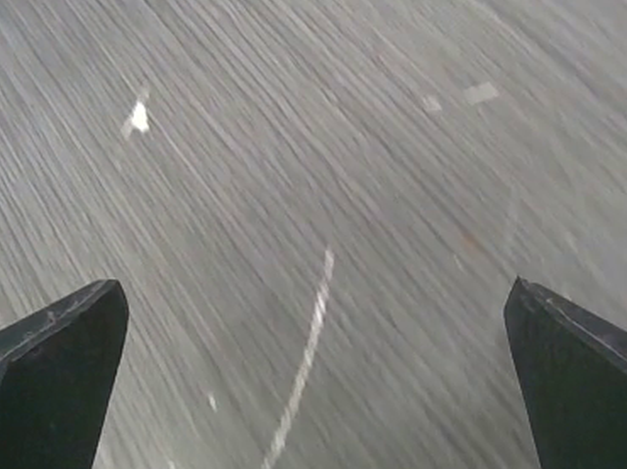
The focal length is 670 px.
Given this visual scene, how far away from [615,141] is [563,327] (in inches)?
4.62

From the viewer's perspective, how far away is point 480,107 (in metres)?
0.224

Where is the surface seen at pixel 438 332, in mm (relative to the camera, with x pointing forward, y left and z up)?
(201, -37, -29)

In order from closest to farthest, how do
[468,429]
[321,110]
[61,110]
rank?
[468,429], [321,110], [61,110]

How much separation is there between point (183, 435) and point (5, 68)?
0.178 m

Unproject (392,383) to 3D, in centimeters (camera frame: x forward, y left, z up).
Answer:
(19.8, -2.3, -4.4)

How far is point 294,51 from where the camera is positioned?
0.820 ft

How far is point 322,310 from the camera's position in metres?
0.212

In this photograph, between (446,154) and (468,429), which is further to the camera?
(446,154)

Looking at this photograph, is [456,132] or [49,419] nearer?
[49,419]

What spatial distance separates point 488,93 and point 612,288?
0.251ft

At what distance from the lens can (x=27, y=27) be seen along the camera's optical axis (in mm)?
288

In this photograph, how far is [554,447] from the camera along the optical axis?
0.392ft

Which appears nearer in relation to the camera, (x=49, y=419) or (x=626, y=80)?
(x=49, y=419)

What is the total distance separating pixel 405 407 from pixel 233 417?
2.09 inches

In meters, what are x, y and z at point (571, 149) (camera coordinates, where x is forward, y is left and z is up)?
(0.211, -0.083, 0.027)

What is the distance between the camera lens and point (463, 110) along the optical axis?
225 millimetres

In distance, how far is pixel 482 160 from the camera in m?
0.217

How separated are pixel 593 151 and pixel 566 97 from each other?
0.071ft

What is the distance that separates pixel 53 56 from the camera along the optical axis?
27.8 cm

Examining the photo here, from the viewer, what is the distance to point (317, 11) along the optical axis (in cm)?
25.4

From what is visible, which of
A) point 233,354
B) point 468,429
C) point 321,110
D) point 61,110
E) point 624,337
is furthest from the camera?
point 61,110

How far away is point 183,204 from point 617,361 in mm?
170
